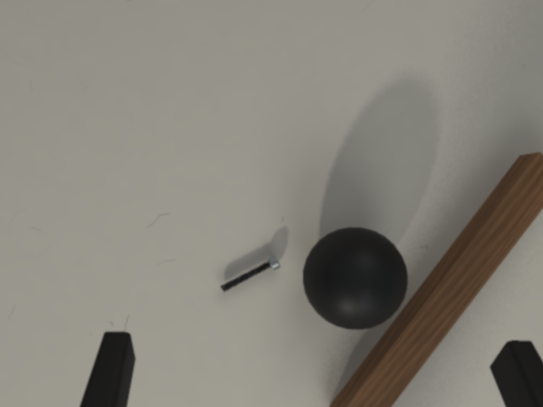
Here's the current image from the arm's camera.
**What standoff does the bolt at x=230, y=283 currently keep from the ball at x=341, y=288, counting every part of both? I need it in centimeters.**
1.2

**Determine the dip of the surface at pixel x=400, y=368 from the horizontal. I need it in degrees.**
0

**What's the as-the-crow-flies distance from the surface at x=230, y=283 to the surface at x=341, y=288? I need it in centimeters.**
5.5

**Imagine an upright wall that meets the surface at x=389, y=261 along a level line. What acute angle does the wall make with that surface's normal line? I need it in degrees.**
38

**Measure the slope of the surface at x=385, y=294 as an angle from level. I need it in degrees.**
22

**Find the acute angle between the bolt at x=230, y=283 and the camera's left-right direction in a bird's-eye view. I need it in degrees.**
28

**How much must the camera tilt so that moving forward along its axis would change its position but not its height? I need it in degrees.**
85

